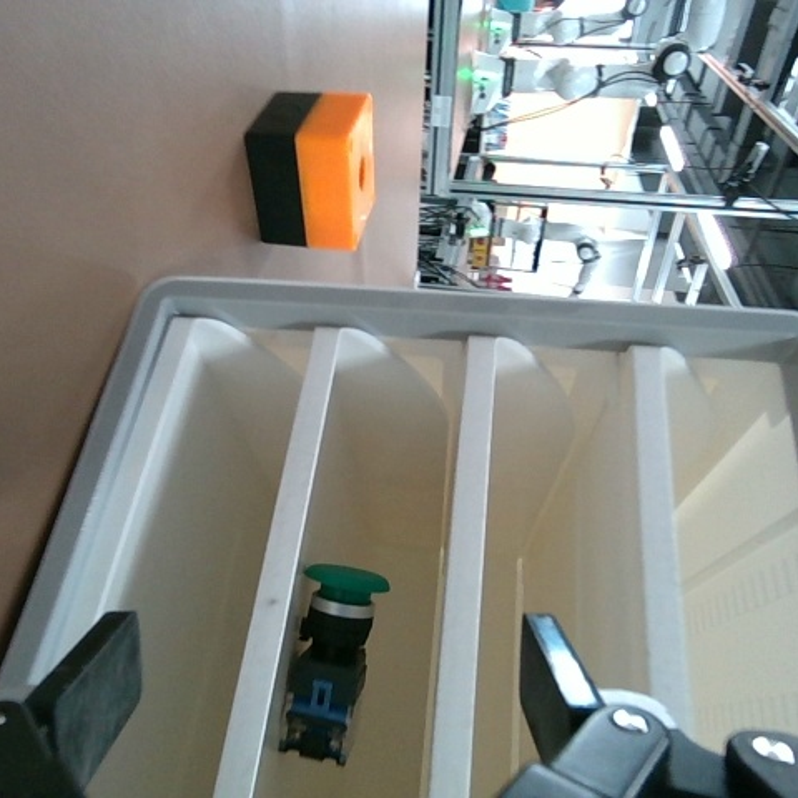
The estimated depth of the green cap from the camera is 28.3 centimeters.
